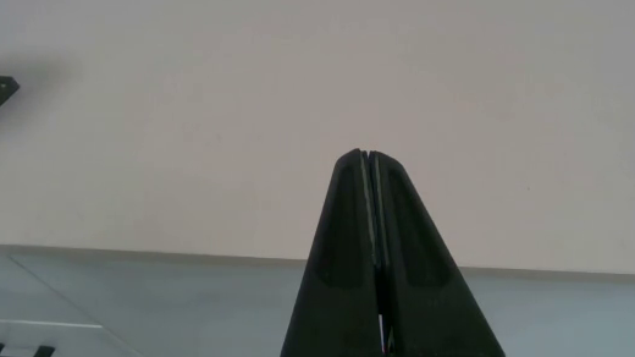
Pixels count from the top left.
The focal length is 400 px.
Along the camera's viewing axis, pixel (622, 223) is thirty centimetres out.
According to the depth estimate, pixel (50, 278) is forty centimetres from the camera.
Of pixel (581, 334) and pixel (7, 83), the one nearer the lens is pixel (581, 334).
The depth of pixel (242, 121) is thirty-nine centimetres.
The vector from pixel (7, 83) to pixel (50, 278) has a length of twenty-two centimetres.
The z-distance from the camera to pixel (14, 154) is thirty-nine centimetres.
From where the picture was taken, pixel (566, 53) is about forty centimetres away.
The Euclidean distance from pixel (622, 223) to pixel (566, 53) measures twenty centimetres.
